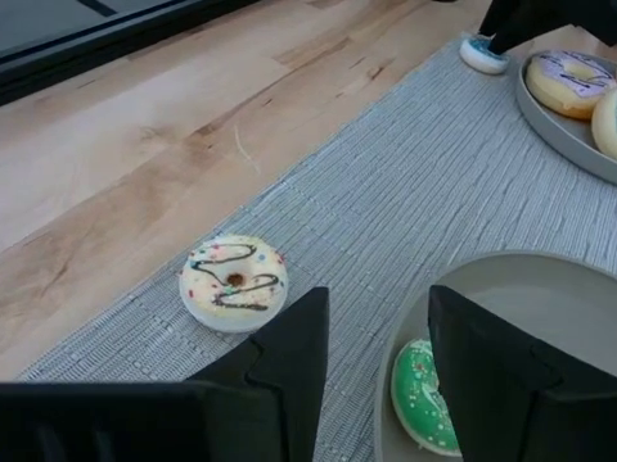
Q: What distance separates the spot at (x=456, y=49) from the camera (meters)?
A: I'd say 0.423 m.
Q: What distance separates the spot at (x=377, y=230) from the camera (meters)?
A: The depth is 0.249 m.
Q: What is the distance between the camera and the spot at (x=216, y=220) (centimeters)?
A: Depth: 23.8 cm.
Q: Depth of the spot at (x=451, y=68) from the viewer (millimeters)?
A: The depth is 394 mm.
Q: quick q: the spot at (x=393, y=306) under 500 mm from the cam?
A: Yes
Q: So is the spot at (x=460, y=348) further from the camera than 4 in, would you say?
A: No
